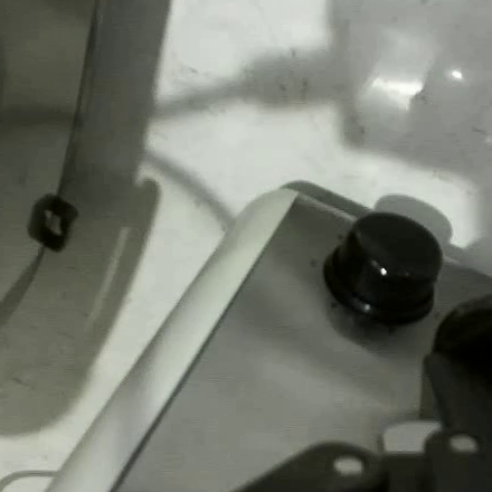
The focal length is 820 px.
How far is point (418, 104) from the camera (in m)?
0.233
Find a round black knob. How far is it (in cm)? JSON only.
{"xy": [384, 264], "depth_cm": 19.7}
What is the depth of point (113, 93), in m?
0.263
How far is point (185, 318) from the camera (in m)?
0.192
